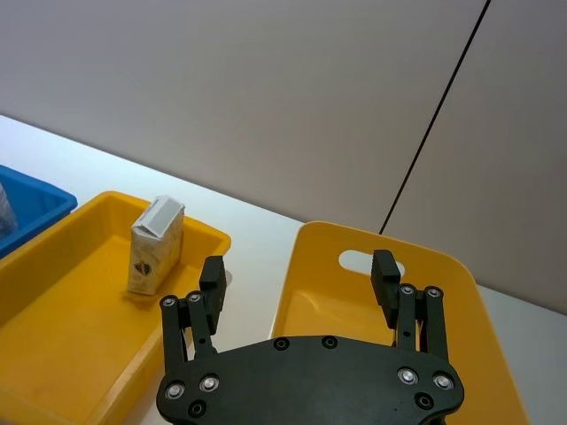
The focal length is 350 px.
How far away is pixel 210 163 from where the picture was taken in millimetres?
594

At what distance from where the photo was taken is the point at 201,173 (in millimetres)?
611

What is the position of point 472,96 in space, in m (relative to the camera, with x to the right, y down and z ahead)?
(0.232, -0.142, 0.427)

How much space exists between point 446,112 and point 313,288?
28.6 centimetres

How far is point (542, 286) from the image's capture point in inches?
21.11

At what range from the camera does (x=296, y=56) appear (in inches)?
18.12

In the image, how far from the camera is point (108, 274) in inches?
16.58

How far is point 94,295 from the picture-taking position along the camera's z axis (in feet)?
1.298

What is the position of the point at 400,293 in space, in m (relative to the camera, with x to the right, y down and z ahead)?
(0.051, 0.036, 0.155)

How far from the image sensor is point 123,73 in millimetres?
545

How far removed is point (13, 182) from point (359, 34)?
0.460 meters

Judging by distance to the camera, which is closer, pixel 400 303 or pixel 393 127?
pixel 400 303

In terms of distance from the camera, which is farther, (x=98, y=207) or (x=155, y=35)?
(x=155, y=35)

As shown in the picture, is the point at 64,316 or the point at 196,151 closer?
the point at 64,316

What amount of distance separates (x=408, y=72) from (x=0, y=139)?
659mm

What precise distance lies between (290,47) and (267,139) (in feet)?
0.451

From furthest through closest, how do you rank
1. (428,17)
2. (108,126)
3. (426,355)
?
(108,126) → (428,17) → (426,355)

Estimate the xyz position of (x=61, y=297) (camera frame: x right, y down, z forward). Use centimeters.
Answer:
(-24.8, 9.6, 38.3)

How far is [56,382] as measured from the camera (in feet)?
1.049

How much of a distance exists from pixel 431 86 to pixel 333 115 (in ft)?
0.425

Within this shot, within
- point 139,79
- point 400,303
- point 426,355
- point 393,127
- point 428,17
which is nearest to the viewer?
point 426,355

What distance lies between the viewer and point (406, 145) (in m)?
0.483

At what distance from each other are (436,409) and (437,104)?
426mm
